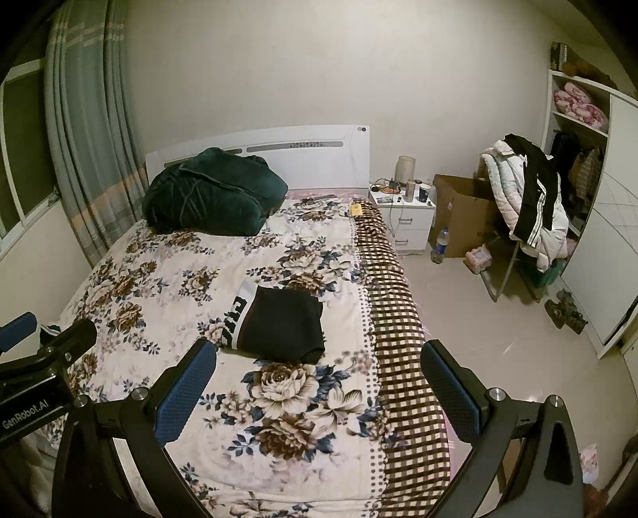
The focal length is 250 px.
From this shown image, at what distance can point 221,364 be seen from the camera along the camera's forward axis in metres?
0.656

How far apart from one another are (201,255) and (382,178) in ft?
4.191

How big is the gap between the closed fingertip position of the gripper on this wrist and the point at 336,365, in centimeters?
57.8

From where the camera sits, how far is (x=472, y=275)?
5.213 feet

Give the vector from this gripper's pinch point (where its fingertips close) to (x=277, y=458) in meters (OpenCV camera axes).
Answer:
(-0.102, 0.424, 0.329)

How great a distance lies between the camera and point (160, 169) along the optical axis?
1.396 metres

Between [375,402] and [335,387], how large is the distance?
0.114 meters

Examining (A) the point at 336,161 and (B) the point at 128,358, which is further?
(A) the point at 336,161

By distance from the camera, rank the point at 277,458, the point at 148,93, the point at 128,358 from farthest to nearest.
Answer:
1. the point at 148,93
2. the point at 128,358
3. the point at 277,458

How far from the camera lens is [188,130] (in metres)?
1.294

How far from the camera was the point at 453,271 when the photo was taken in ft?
5.324

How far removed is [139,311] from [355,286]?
0.878 meters

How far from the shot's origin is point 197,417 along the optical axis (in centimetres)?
52.5

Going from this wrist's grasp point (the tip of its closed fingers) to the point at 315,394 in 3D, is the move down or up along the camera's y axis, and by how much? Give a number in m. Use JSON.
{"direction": "down", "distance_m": 0.295}

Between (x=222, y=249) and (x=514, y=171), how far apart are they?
1642mm

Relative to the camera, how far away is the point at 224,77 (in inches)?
43.32

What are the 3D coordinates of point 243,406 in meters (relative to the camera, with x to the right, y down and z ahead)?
(-0.204, 0.370, 0.563)

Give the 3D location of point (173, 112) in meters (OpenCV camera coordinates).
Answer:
(-0.997, -1.074, 1.197)

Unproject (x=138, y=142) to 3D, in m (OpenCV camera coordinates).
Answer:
(-1.357, -0.958, 1.279)

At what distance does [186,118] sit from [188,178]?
57.4 cm

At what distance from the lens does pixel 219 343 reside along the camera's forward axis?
714 mm

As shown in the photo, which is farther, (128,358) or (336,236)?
(336,236)

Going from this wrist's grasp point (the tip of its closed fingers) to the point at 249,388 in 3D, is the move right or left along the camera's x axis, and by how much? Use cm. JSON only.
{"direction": "left", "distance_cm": 19.6}

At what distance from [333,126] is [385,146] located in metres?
0.386

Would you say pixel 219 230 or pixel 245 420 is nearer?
pixel 245 420

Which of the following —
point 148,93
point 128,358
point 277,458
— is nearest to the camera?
point 277,458

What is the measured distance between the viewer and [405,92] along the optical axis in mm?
1196
